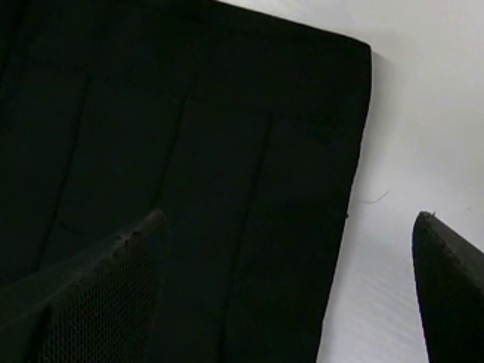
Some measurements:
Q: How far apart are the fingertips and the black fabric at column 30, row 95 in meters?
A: 0.166
